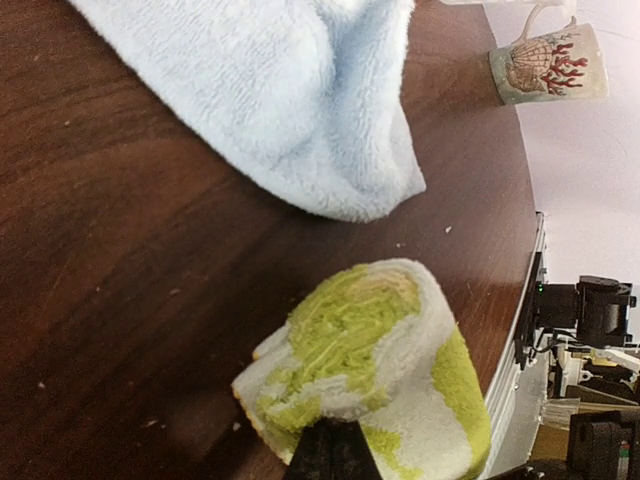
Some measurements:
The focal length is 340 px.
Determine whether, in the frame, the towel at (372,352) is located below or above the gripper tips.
The towel at (372,352) appears above the gripper tips in the frame.
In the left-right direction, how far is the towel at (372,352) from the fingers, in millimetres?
Just about 10 mm to the right.
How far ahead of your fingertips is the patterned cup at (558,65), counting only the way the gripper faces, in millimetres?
275 mm more.
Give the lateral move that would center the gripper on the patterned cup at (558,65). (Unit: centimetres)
My estimate is 25.1 cm to the right.
